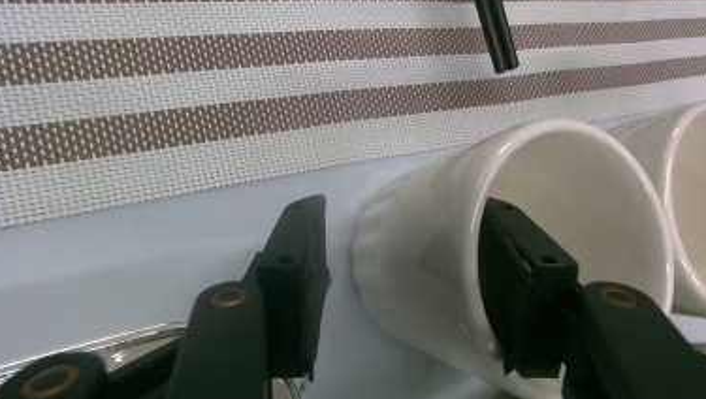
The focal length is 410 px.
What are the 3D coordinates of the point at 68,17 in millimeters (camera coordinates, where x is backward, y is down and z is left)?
(-117, -52, 81)

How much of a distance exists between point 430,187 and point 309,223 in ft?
0.100

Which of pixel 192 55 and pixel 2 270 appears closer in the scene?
pixel 2 270

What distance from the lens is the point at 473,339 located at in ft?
0.264

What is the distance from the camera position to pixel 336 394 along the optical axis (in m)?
0.133

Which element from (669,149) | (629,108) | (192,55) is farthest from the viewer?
(629,108)

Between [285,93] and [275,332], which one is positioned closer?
[275,332]

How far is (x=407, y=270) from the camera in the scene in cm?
9.9

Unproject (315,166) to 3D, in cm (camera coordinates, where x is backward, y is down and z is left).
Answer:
(-13.9, -1.1, 1.3)

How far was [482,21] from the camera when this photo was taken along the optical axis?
149mm

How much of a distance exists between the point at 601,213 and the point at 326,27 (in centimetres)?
10.7

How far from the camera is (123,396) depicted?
0.063 metres

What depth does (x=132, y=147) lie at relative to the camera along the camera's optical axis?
11.9 centimetres

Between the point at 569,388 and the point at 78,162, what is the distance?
5.09 inches

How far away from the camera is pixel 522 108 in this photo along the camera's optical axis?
177mm

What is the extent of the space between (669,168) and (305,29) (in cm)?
11.8

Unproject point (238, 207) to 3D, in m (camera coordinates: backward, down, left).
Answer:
(-0.128, 0.003, 0.036)

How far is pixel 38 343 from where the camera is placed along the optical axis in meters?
0.106

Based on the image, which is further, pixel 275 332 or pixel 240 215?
pixel 240 215

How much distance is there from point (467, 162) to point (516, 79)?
0.355ft

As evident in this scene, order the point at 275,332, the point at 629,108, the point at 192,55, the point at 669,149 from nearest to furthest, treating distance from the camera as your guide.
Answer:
the point at 275,332 < the point at 669,149 < the point at 192,55 < the point at 629,108

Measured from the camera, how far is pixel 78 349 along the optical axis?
4.28 inches

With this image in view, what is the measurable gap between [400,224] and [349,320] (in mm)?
49
